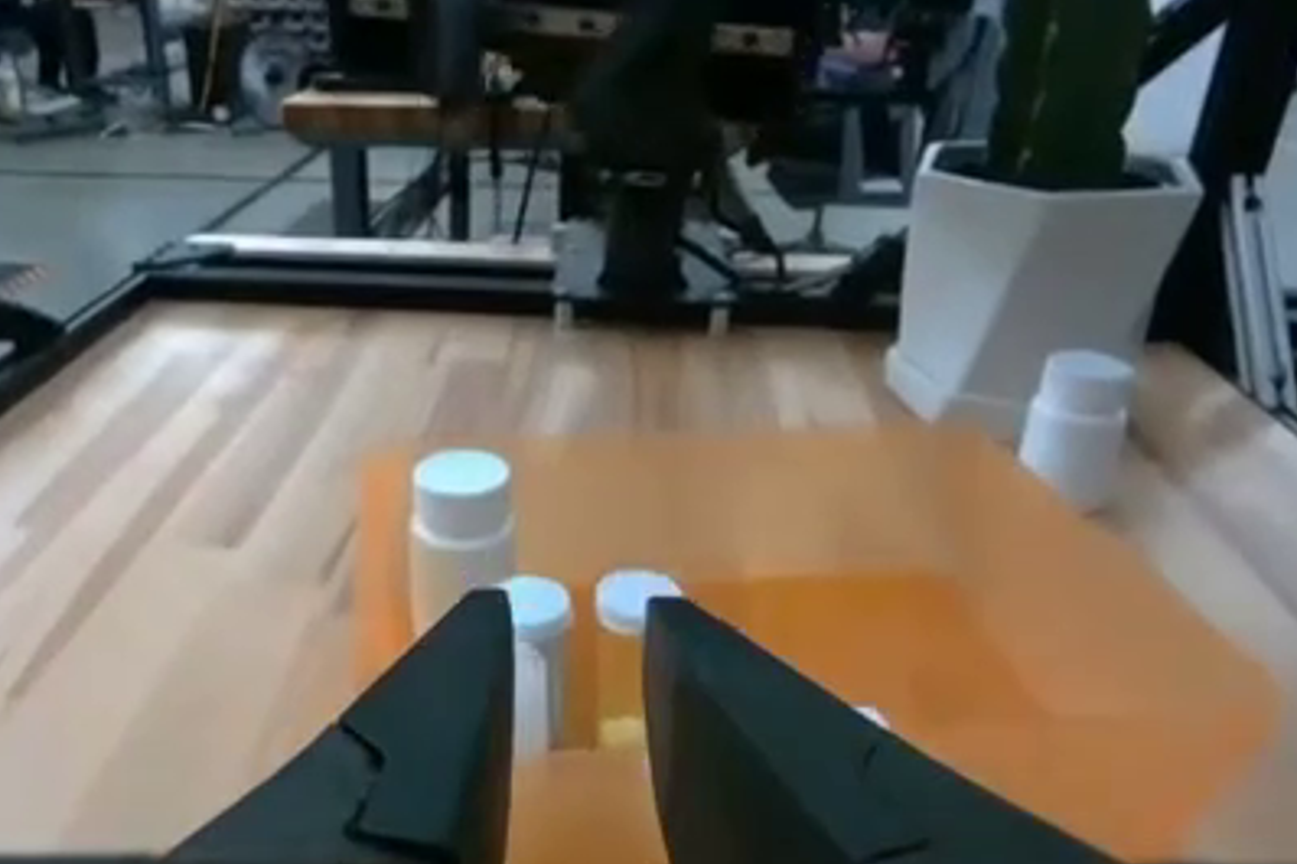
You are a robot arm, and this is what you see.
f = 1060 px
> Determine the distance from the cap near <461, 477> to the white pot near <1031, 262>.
326 millimeters
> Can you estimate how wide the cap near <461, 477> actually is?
34 millimeters
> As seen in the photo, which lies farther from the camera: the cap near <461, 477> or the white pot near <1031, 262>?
The white pot
